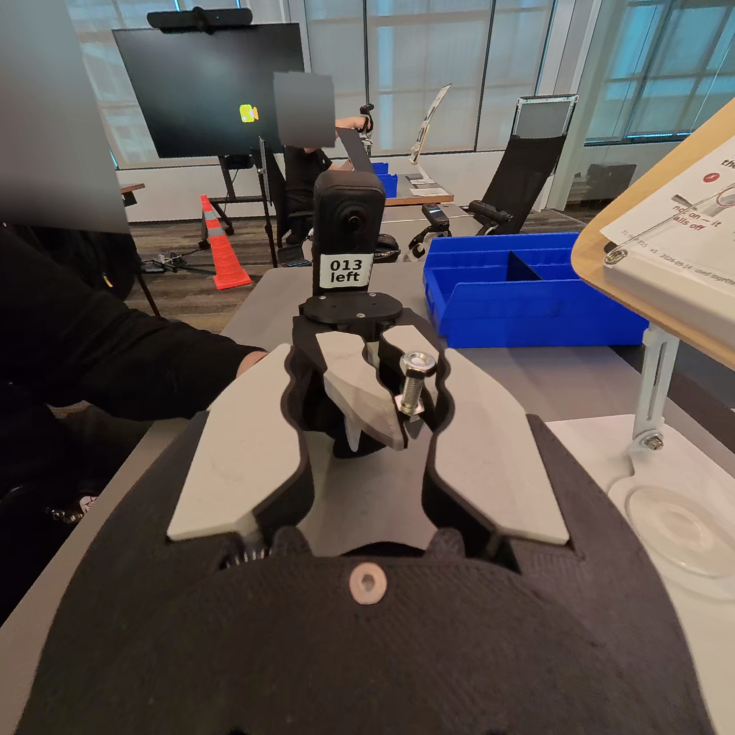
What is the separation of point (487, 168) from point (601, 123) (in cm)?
147.2

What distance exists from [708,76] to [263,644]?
264.43 inches

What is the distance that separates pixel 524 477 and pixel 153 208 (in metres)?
6.040

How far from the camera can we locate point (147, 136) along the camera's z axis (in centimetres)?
410.5

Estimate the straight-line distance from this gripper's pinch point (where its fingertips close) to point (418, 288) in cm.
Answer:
51.1

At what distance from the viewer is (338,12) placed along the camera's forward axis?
11.883 feet

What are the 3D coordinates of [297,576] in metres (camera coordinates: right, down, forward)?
(-0.012, 0.034, 0.051)

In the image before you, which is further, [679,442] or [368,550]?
[679,442]

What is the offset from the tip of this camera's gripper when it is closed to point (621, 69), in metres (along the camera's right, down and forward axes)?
(3.116, -3.650, 3.640)

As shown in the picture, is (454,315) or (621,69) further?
(621,69)

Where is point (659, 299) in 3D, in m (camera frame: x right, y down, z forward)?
(0.163, -0.038, 0.172)

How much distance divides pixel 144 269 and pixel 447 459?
3.935 meters

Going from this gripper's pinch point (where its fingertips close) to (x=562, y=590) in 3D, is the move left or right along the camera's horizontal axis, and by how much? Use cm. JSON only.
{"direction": "right", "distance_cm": 3.3}

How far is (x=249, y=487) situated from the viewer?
0.069 m

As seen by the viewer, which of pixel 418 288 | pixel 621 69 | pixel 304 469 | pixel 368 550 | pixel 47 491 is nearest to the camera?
pixel 304 469

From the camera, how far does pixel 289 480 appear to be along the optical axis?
0.232 feet

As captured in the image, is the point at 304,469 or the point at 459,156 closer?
the point at 304,469

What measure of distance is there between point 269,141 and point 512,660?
423.3 cm

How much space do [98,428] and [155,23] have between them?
13.497 ft

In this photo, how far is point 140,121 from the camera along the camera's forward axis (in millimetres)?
4012

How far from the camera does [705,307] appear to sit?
14.4 centimetres

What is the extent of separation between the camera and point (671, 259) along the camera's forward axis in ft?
0.606

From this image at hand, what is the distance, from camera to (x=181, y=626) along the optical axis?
45 mm

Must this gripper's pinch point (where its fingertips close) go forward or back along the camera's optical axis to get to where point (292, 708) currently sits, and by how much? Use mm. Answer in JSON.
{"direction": "back", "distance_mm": 106}

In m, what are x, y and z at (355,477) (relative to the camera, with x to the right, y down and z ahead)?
(-0.011, 0.099, 0.278)

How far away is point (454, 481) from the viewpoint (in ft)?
0.235

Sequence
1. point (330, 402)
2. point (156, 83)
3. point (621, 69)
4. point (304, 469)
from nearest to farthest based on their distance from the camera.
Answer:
point (304, 469) → point (330, 402) → point (156, 83) → point (621, 69)
